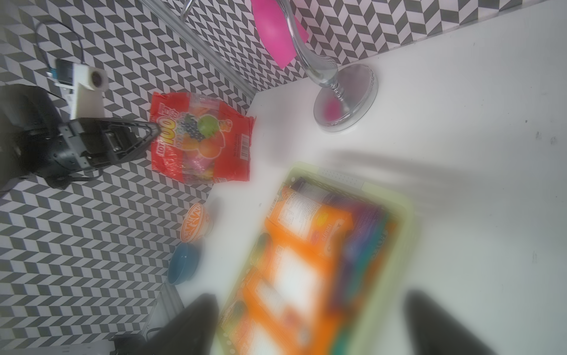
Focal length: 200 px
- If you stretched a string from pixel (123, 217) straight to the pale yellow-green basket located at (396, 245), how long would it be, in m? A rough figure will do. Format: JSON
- {"answer_m": 0.73}
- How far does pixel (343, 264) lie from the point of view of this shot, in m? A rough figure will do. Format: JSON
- {"answer_m": 0.24}
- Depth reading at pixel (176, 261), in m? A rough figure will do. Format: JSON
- {"answer_m": 0.61}
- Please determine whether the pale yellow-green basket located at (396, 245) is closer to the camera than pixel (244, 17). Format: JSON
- {"answer": true}
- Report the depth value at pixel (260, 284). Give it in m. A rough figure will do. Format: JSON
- {"answer_m": 0.31}
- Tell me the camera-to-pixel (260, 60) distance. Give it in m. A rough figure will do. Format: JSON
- {"answer_m": 0.61}
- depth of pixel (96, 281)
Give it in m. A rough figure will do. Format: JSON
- {"answer_m": 0.58}
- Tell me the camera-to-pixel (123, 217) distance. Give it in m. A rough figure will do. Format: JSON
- {"answer_m": 0.60}
